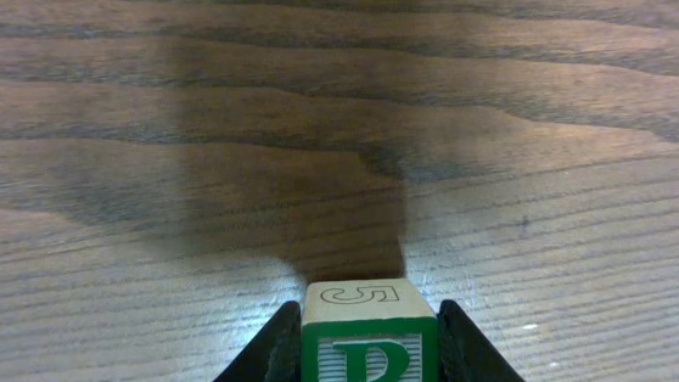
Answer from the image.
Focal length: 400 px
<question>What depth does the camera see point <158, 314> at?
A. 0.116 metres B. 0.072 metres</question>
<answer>A</answer>
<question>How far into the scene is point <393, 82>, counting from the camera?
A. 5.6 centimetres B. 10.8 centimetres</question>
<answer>B</answer>
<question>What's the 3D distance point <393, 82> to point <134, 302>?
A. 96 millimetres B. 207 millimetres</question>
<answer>A</answer>
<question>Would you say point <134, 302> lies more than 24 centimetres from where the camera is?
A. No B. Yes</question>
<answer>A</answer>
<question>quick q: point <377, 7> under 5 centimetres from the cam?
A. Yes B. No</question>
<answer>B</answer>
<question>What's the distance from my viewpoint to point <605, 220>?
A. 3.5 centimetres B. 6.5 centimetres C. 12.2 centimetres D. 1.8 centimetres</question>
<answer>C</answer>
